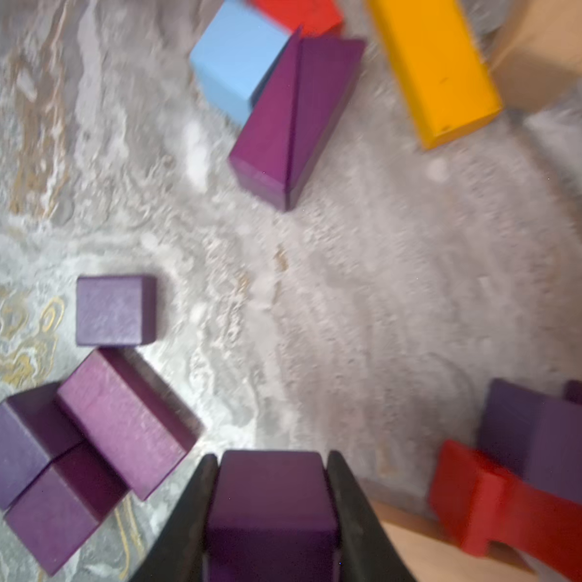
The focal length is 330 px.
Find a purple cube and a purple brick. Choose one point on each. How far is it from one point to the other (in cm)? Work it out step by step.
Purple cube: at (271, 534), depth ~ 7.0 cm
Purple brick: at (122, 415), depth ~ 14.2 cm
Difference in the image plane ~ 6.3 cm
Depth difference = 14.2 - 7.0 = 7.2 cm
Total distance = sqrt(difference in the image plane**2 + depth difference**2) = sqrt(6.3**2 + 7.2**2) = 9.6 cm
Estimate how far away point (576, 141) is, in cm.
14.7
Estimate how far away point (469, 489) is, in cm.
12.1
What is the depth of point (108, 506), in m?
0.13
